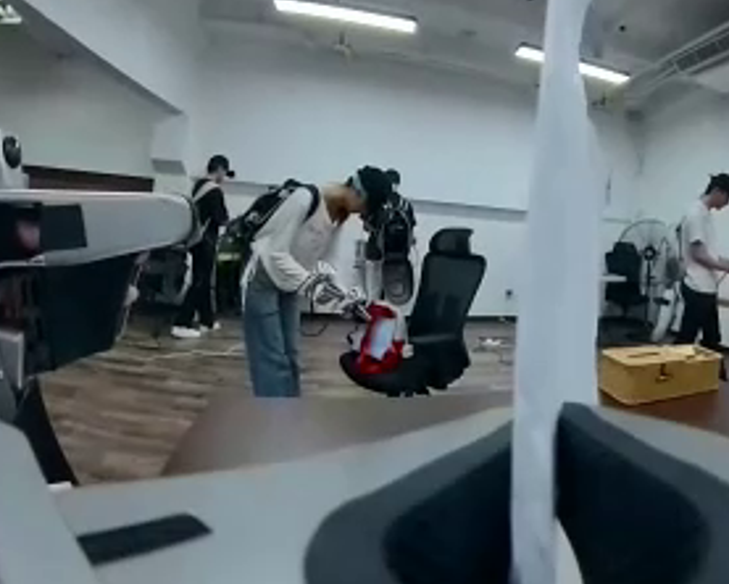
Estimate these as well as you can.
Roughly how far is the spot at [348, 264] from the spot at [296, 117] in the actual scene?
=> about 180 cm
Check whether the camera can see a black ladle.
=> no
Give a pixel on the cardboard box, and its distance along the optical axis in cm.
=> [661, 377], 73 cm
